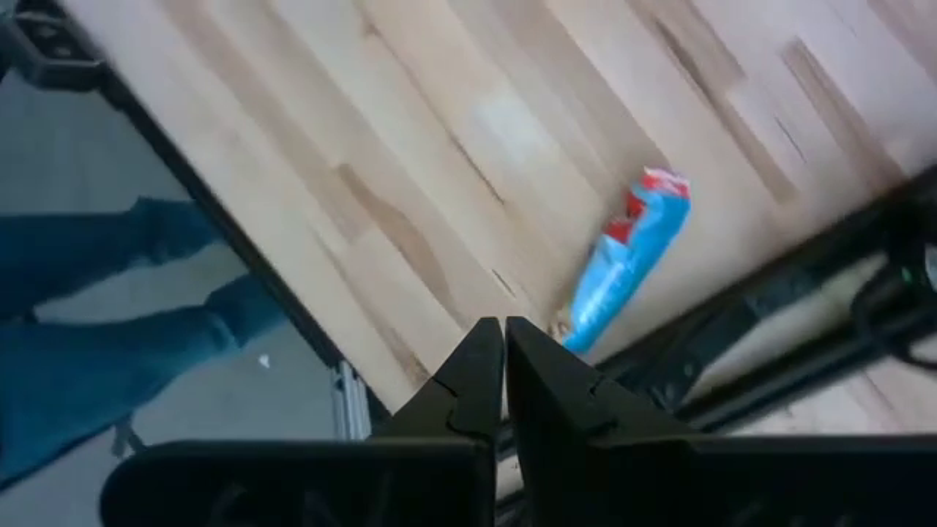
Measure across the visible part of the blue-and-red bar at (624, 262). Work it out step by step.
Real size ≈ 3.7 cm
Endpoints: (595, 243), (647, 277)
Apparent size = √((647 − 595)² + (277 − 243)²) = 62 px
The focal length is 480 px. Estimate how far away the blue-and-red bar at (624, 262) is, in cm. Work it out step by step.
Depth = focal length × real size / apparent size = 480 × 3.7 / 62 = 28.6 cm
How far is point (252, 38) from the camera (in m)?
0.334
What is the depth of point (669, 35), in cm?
26.2
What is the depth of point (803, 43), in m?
0.246
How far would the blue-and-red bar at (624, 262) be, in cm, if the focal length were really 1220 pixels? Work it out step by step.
Depth = focal length × real size / apparent size = 1220 × 3.7 / 62 = 72.8 cm
